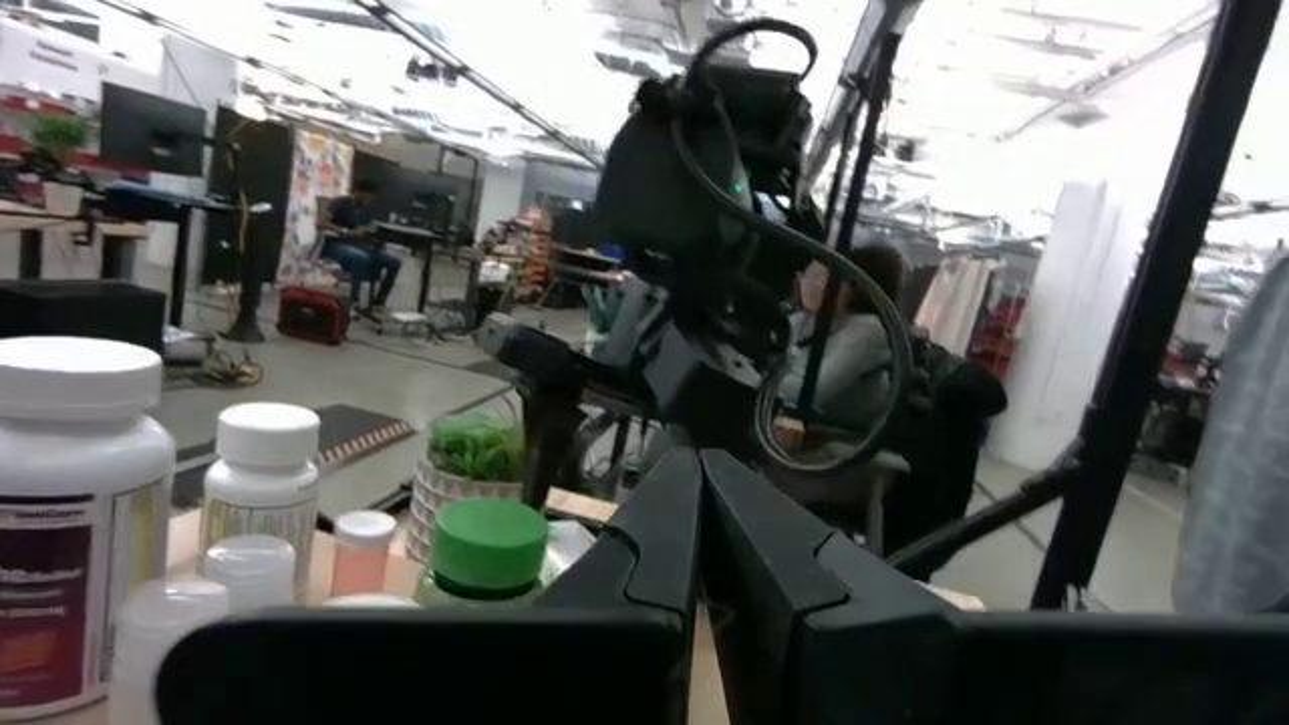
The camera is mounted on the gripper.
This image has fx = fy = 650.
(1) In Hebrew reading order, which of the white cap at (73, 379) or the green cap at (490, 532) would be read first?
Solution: the green cap
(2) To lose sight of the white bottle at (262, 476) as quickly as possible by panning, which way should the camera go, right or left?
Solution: right
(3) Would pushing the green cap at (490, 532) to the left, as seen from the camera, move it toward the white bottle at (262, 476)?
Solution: yes
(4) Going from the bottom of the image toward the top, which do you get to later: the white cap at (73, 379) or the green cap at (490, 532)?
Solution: the white cap
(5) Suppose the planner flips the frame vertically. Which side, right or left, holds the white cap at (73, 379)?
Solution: left
